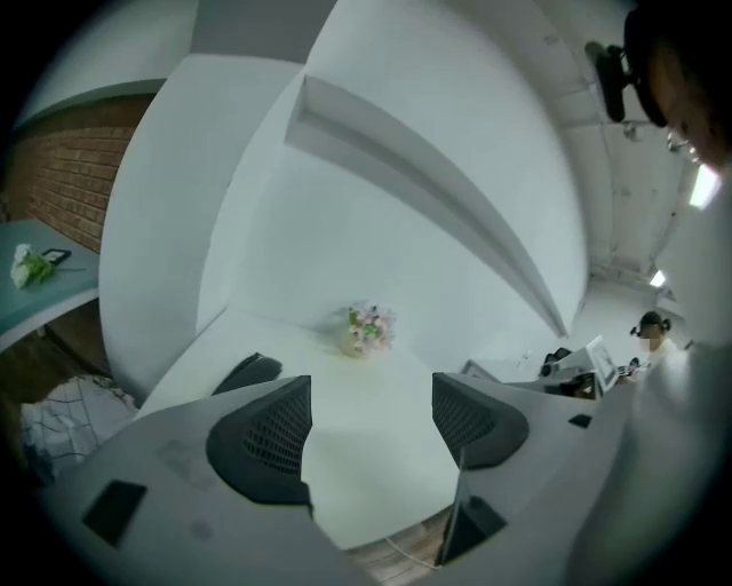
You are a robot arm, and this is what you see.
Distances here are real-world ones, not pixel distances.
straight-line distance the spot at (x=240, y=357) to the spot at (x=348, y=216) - 0.516 m
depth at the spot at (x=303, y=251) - 0.537 m
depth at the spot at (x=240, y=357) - 0.334 m
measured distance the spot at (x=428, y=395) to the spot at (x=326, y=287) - 0.501 m
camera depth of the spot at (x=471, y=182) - 0.500 m
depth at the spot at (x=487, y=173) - 0.506 m
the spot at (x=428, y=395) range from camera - 0.497 m
